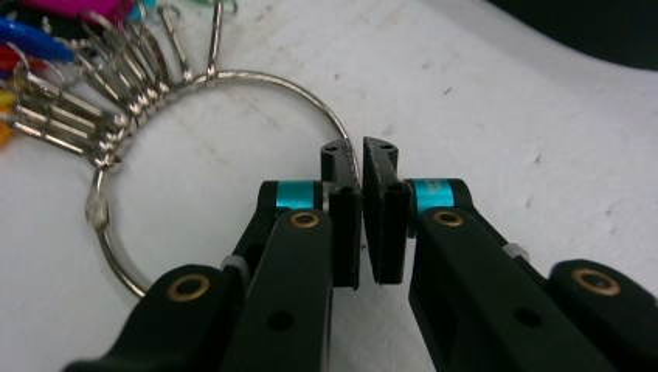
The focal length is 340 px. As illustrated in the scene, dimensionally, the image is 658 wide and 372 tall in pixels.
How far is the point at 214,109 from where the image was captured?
0.409ft

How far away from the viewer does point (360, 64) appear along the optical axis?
5.42 inches

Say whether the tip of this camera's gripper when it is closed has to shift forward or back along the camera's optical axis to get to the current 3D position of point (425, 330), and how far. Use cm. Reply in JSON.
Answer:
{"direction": "back", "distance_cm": 3.8}

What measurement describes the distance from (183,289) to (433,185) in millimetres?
60

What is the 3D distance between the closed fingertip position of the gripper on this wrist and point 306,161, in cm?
2.3

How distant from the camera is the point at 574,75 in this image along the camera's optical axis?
142 mm

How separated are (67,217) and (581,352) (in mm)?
131

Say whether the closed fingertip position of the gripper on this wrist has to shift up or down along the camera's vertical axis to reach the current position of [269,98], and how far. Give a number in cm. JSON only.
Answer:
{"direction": "up", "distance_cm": 4.0}

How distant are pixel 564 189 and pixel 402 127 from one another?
0.061 m

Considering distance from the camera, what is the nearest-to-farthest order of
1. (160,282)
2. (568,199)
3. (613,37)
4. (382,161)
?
1. (160,282)
2. (382,161)
3. (568,199)
4. (613,37)

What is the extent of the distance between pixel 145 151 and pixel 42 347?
0.063 meters

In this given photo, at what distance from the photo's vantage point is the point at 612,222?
11.4 cm

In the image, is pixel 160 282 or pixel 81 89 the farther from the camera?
pixel 81 89

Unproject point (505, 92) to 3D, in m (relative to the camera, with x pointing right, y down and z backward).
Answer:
(0.071, -0.038, -0.136)

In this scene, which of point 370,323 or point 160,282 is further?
point 370,323

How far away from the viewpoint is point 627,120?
0.133 m

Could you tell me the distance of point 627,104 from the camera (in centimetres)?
13.7

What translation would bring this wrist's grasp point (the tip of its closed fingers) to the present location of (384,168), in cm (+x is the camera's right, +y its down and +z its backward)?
(0.5, -1.1, 2.6)

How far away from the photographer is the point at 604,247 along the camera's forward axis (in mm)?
110

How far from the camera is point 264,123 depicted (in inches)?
4.85

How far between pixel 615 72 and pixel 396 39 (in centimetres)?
9.5

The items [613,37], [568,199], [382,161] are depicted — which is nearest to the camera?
[382,161]

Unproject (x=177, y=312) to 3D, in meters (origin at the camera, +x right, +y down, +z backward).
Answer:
(-0.024, 0.020, -0.053)

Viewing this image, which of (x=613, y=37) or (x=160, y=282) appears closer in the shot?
(x=160, y=282)

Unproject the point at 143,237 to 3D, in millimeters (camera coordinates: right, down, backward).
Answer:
(-57, 16, -103)

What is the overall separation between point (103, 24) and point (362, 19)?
0.342ft

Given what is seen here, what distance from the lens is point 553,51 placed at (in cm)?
14.7
